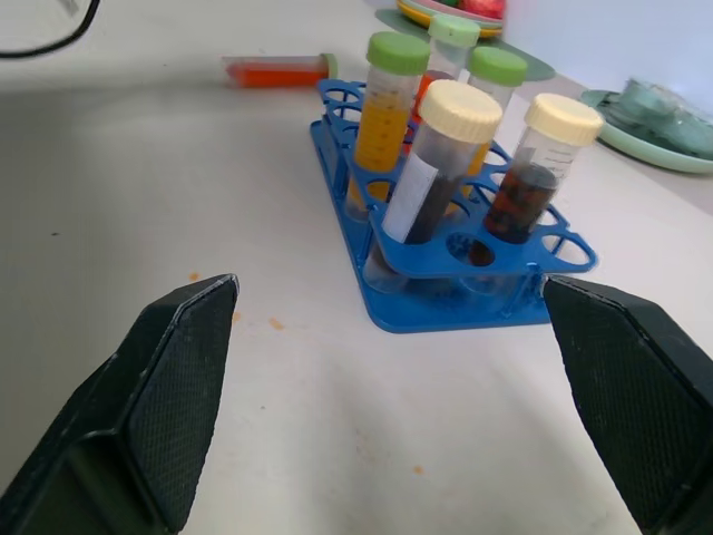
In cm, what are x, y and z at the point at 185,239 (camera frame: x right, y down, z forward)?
(-9.8, -1.6, 26.2)

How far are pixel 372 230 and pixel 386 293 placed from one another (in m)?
0.04

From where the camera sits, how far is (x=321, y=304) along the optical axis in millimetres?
244

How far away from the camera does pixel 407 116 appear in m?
0.26

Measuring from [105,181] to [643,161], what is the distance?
55.3 cm

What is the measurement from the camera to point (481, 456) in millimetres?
194

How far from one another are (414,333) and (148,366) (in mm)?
192

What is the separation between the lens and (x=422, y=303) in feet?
0.83

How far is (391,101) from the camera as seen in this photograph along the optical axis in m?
0.25

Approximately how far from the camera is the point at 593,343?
0.08 metres

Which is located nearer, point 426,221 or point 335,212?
point 426,221

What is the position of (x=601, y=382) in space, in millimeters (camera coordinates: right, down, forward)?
(45, 21, 79)

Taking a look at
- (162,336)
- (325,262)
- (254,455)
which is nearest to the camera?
(162,336)

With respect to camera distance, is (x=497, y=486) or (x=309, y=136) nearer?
(x=497, y=486)

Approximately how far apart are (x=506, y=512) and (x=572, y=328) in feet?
0.41

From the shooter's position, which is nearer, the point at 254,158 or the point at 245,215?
the point at 245,215

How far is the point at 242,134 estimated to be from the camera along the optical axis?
0.37 meters

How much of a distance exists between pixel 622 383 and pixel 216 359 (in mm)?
73

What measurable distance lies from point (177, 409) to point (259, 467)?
118 mm

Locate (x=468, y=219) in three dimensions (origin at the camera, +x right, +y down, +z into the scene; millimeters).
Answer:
(70, -28, 261)

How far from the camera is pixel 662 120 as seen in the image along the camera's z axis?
0.49m

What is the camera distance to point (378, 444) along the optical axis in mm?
189

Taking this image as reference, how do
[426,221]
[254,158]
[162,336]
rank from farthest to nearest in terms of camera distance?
[254,158], [426,221], [162,336]
